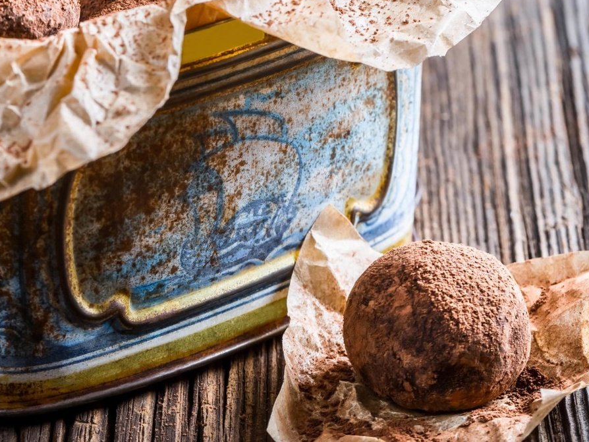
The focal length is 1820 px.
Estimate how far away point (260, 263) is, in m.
0.33
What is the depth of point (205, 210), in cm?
31.5
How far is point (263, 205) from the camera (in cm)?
32.2
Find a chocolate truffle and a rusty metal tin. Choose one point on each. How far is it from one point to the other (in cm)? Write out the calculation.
Chocolate truffle: pixel (436, 327), depth: about 29.6 cm
Rusty metal tin: pixel (78, 248), depth: about 30.4 cm
Difference across the image: about 5.9 cm
Depth difference = 30.4 - 29.6 = 0.8 cm
Straight-line distance = sqrt(difference across the image^2 + depth difference^2) = sqrt(5.9^2 + 0.8^2) = 6.0 cm
